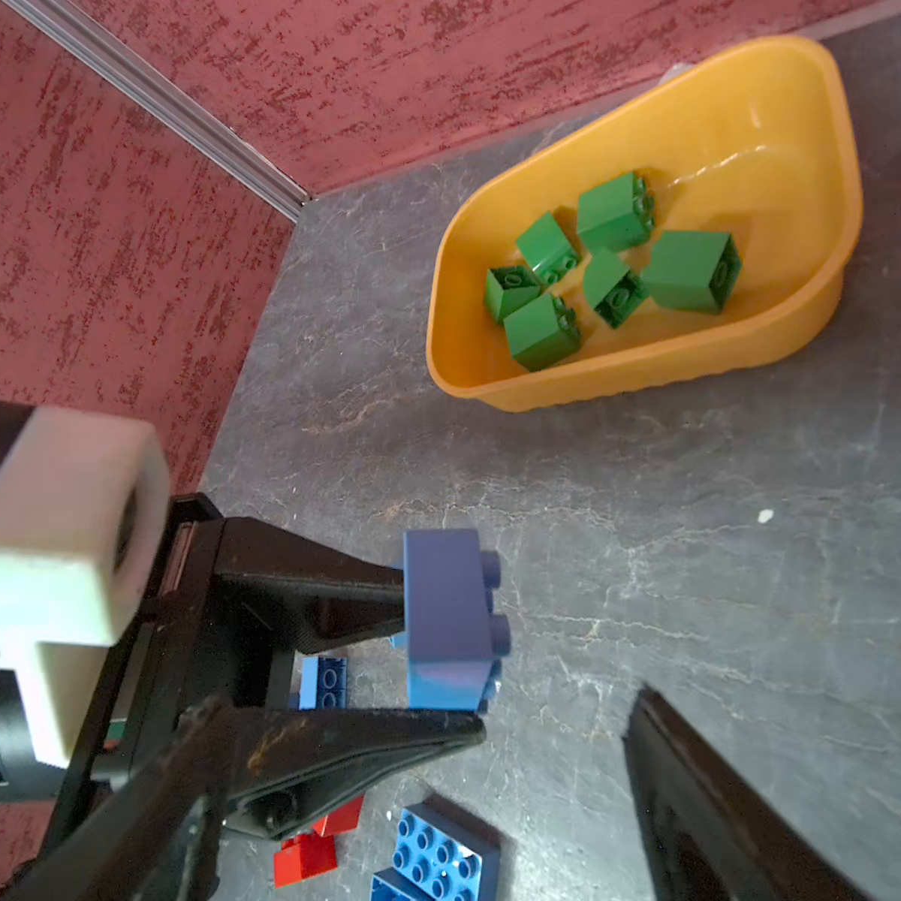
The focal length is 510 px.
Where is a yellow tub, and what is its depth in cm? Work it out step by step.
Location: (736, 139)
Edges: (436, 266), (859, 183)
Size in pixels = √((859 − 436)² + (266 − 183)²) = 431 px
Real size ≈ 25.0 cm
Distance from the camera = focal length × real size / size in pixels = 510 × 25.0 / 431 = 29.6 cm
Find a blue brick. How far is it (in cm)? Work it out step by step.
Location: (456, 630)
Edges: (405, 621), (507, 619)
Size in pixels = √((507 − 405)² + (621 − 619)²) = 102 px
Real size ≈ 2.6 cm
Distance from the camera = focal length × real size / size in pixels = 510 × 2.6 / 102 = 13.0 cm
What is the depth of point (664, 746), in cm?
7.9
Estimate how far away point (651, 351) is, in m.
0.254
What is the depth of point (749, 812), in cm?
6.7
